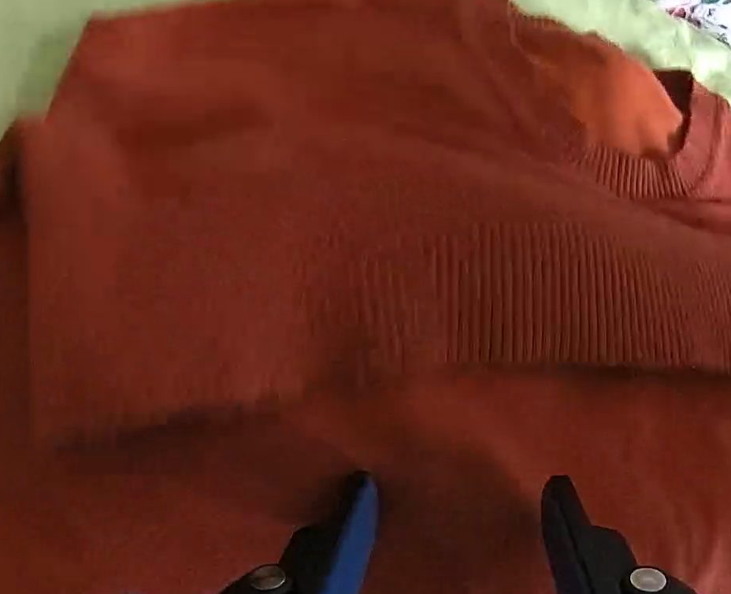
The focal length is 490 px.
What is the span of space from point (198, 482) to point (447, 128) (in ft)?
0.53

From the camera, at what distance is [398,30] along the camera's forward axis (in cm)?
20.7

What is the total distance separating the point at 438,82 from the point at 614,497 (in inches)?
7.14

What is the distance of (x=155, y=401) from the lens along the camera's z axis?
11.8cm

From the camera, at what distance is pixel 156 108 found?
15.9 cm

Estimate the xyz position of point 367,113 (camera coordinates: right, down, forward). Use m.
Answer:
(-0.002, -0.074, 0.189)

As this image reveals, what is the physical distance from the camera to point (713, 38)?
266mm

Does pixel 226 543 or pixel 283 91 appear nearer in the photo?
pixel 226 543

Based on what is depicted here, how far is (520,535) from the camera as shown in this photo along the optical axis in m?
0.12

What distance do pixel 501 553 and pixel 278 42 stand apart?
210 mm

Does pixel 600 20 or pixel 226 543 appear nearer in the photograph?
pixel 226 543

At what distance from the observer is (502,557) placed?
4.51 inches

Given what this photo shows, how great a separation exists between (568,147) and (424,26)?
0.09 metres

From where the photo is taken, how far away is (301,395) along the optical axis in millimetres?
131

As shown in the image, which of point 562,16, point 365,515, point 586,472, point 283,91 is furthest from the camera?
point 562,16

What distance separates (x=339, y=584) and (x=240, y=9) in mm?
220

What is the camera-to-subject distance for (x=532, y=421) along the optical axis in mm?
138

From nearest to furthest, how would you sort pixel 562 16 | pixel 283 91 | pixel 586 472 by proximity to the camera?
pixel 586 472 < pixel 283 91 < pixel 562 16

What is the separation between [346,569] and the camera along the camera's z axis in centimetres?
8.8

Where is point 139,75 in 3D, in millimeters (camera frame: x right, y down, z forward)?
(-92, -88, 164)

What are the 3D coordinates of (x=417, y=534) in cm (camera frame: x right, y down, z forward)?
(1.2, 6.2, 11.7)

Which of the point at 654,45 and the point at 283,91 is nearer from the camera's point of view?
the point at 283,91
